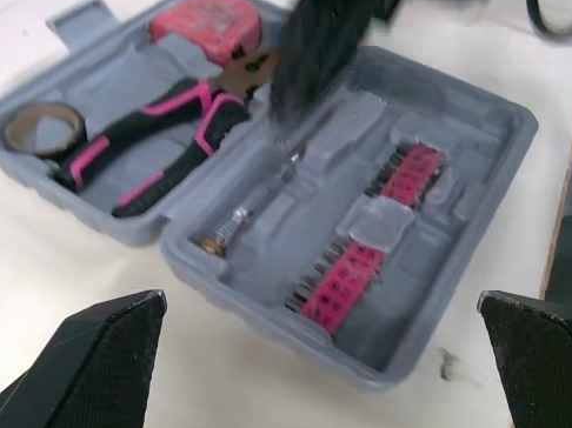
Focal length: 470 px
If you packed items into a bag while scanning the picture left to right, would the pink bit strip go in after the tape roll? yes
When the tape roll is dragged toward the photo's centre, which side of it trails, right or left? left
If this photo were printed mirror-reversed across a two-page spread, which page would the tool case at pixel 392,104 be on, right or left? left
